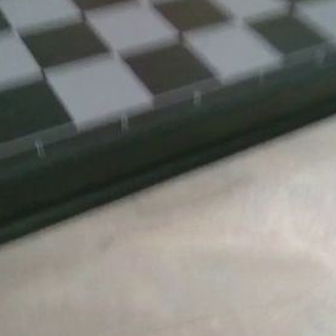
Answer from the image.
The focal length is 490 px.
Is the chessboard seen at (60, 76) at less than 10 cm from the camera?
Nope
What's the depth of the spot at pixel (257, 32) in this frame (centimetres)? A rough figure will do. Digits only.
28
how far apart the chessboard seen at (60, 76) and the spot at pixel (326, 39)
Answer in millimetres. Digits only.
152
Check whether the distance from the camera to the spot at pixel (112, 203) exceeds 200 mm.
Yep
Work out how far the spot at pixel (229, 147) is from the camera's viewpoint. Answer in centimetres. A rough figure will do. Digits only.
26
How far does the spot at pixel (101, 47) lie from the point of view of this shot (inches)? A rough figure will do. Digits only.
10
